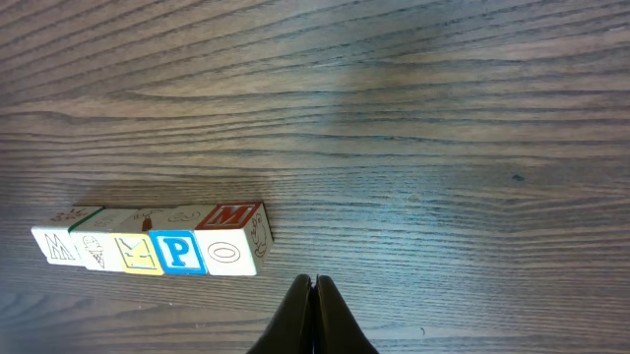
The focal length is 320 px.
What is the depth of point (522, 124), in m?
0.142
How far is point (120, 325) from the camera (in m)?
0.278
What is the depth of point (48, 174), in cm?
22.1
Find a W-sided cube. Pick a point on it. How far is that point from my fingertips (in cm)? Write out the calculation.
Where the fingertips would meet: pixel (311, 292), depth: about 9.5 cm
W-sided cube: pixel (51, 232), depth: about 19.9 cm
Ahead = object depth - fingertip depth = 19.9 - 9.5 = 10.4 cm
Right of the fingertips: about -16.4 cm
Down from the fingertips: about 0.1 cm
Distance = sqrt(ahead^2 + right^2 + down^2) = sqrt(10.4^2 + (-16.4)^2 + 0.1^2) = 19.4 cm
